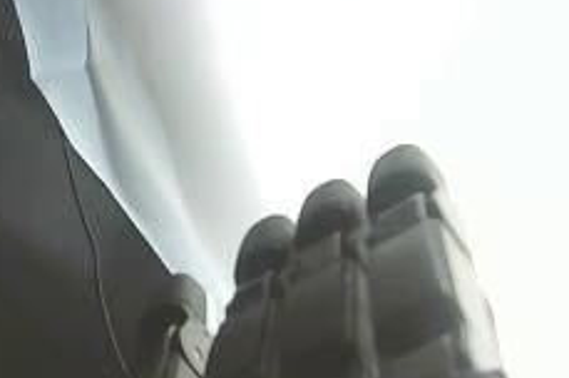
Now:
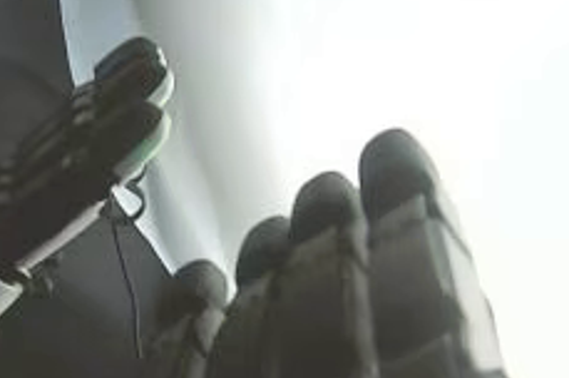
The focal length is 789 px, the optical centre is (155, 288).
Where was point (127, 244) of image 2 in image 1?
[83, 186]
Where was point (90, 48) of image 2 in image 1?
out of view
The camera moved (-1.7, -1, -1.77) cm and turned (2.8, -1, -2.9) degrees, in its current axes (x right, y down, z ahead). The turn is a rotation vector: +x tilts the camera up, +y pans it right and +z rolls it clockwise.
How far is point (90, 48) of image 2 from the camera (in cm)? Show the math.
In image 1: out of view, so can't triangulate
Depth ≈ 56.8 cm
